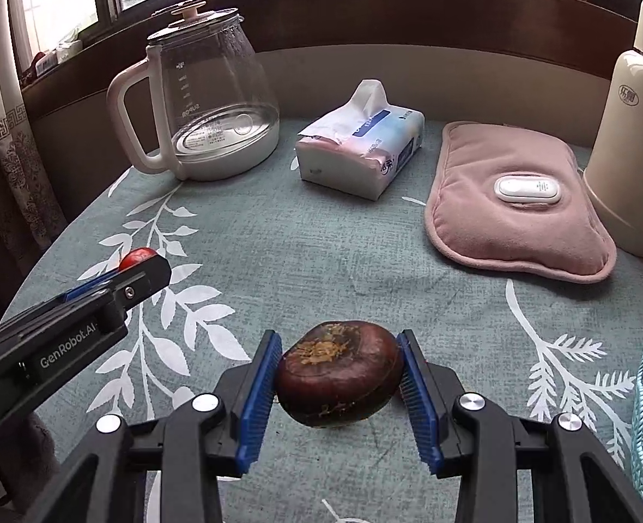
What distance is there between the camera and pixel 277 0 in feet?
1.254

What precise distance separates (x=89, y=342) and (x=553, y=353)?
0.811ft

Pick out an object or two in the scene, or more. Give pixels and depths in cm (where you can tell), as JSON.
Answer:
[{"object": "dark brown-purple fruit", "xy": [338, 373], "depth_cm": 9.4}, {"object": "tissue pack", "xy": [362, 144], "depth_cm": 29.3}, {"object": "glass kettle", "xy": [209, 100]}]

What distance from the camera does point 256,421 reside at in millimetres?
81

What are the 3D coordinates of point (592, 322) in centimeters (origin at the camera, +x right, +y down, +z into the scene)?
(19.7, 4.6, 18.3)

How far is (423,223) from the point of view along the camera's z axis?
0.280 m

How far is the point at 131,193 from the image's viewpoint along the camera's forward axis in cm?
36.6

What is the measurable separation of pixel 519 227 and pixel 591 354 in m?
0.111

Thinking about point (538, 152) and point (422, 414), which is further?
point (538, 152)

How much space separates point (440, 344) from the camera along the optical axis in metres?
0.199

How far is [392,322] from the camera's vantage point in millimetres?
216

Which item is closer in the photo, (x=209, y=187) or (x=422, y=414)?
(x=422, y=414)

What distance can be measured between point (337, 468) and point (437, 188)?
240 mm

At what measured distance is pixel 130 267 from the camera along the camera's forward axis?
0.492 ft

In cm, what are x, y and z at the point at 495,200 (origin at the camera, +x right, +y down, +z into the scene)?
(14.5, -5.1, 25.0)

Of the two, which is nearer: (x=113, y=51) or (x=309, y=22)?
(x=309, y=22)

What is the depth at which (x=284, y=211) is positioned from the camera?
305mm

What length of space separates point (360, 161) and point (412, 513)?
26.9 centimetres
